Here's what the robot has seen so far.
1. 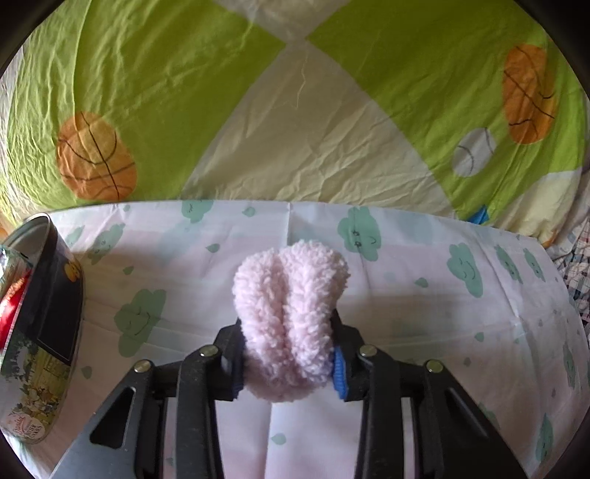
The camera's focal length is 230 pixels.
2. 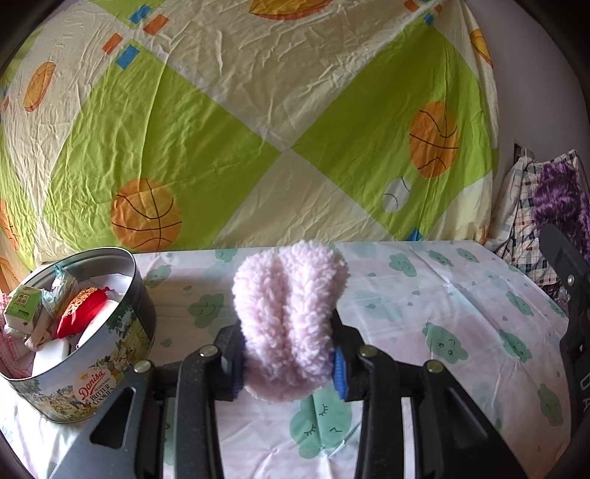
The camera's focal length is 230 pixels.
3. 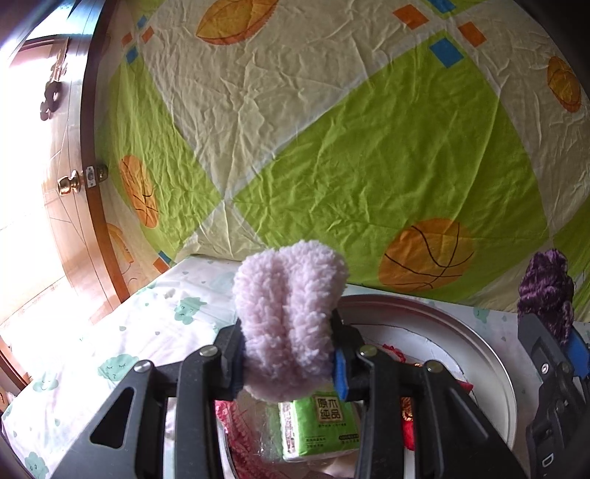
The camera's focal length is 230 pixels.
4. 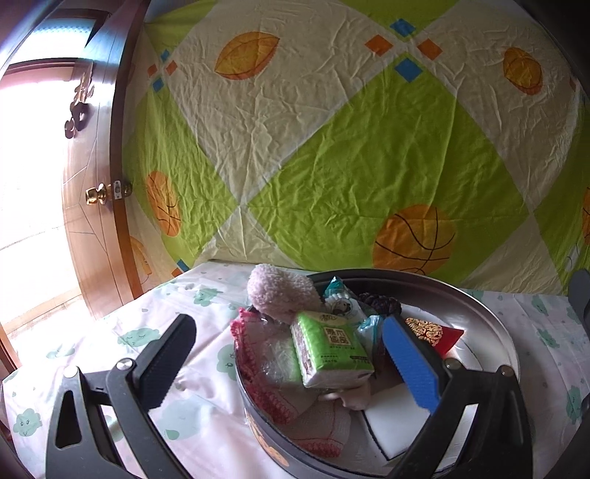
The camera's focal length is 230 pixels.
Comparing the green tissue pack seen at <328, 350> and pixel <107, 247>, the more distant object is pixel <107, 247>.
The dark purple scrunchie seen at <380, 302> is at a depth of 25 centimeters.
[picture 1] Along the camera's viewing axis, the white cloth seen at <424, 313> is 15 centimeters out.
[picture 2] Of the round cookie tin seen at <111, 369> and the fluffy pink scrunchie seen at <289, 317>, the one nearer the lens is the fluffy pink scrunchie.
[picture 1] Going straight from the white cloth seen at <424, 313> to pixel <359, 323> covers 6 centimeters.
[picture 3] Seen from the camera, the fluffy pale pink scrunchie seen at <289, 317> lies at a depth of 9 centimeters.
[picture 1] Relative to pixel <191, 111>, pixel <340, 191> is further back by 8 centimeters.
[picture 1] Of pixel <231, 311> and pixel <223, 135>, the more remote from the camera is pixel <223, 135>.
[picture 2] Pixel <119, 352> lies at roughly 14 centimeters from the camera.
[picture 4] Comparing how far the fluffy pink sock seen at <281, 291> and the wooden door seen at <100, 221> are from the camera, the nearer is the fluffy pink sock.
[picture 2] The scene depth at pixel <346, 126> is 32 centimeters.
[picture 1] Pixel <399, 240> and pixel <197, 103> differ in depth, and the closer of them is pixel <197, 103>.
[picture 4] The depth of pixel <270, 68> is 31 centimeters.
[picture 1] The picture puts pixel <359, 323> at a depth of 15 centimeters.
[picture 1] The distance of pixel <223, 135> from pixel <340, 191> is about 14 centimeters.
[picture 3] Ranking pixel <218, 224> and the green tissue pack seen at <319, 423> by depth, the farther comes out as pixel <218, 224>.
